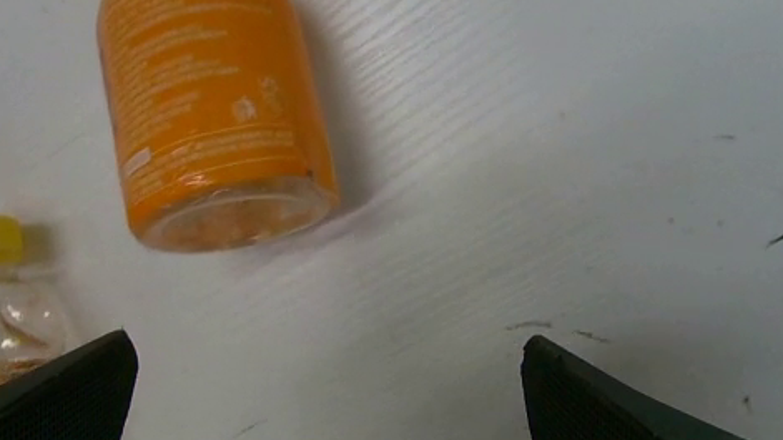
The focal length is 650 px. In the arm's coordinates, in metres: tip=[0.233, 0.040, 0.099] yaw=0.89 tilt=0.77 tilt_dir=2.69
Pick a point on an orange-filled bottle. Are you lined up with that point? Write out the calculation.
Orange-filled bottle: pixel (205, 67)
Where the gripper would land if lowered straight down: (391, 288)
Error right in the picture ≈ -0.041 m
Error up in the picture ≈ 0.068 m
Picture right, in the arm's axes = (cos(yaw), sin(yaw)) = (cos(0.89), sin(0.89)) = (0.629, 0.777)
Picture up, in the arm's axes = (-sin(yaw), cos(yaw)) = (-0.777, 0.629)
Move = error right · picture right + error up · picture up = -0.041 · (0.629, 0.777) + 0.068 · (-0.777, 0.629) = (-0.079, 0.011) m
Target = tip + move = (0.233, 0.040) + (-0.079, 0.011) = (0.154, 0.051) m
Distance to move = √((-0.079)² + 0.011²) = 0.080 m
Lined up (within 0.02 m)? 0.080 ≥ 0.02, so no
